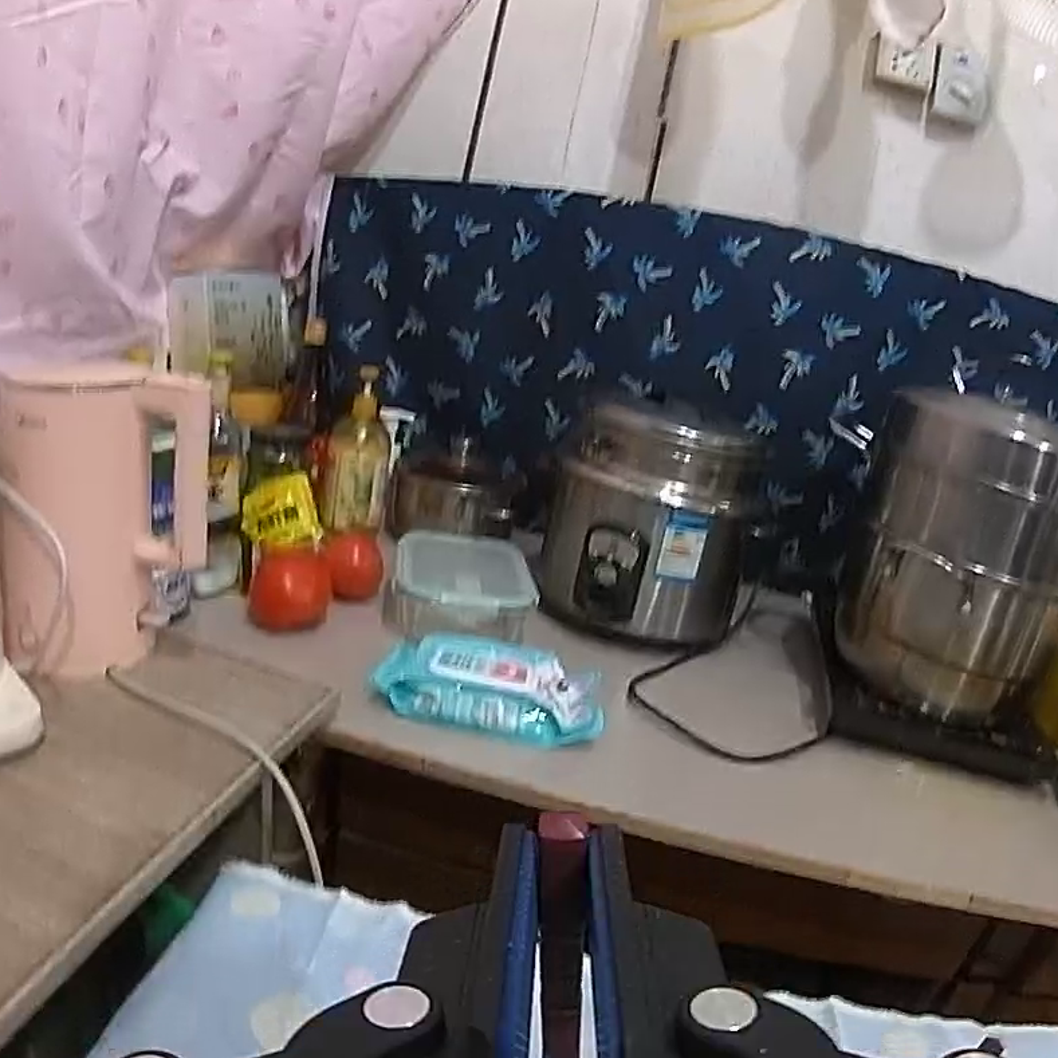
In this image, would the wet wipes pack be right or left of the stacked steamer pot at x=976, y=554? left
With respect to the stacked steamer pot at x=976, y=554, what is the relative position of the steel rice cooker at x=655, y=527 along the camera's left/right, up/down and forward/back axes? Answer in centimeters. 30.8cm left, 3.5cm up, 13.3cm forward
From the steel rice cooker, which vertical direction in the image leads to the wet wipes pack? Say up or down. down
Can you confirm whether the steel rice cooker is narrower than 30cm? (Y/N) Y
